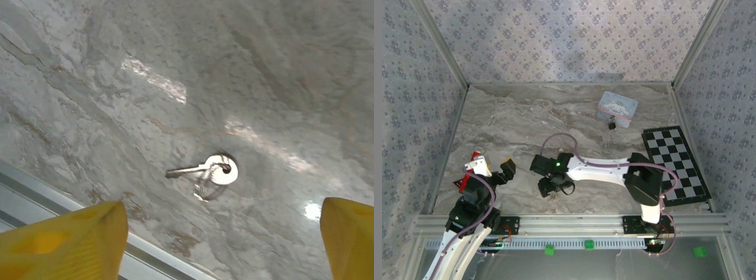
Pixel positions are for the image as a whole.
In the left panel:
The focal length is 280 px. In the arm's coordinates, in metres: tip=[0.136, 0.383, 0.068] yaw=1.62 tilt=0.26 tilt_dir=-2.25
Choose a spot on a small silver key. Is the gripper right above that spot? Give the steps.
Small silver key: at (209, 170)
Going straight down, the gripper lands at: (243, 151)
Error right in the picture ~ -0.019 m
Error up in the picture ~ -0.012 m
Picture right, in the arm's axes = (cos(yaw), sin(yaw)) = (cos(1.62), sin(1.62)) = (-0.049, 0.999)
Picture up, in the arm's axes = (-sin(yaw), cos(yaw)) = (-0.999, -0.049)
Move = error right * picture right + error up * picture up = -0.019 * (-0.049, 0.999) + (-0.012) * (-0.999, -0.049) = (0.013, -0.018) m
Goal = tip + move = (0.136, 0.383) + (0.013, -0.018) = (0.149, 0.365) m
Distance to move = sqrt(0.013**2 + (-0.018)**2) = 0.022 m
Lined up (within 0.02 m)? 0.022 >= 0.02, so no
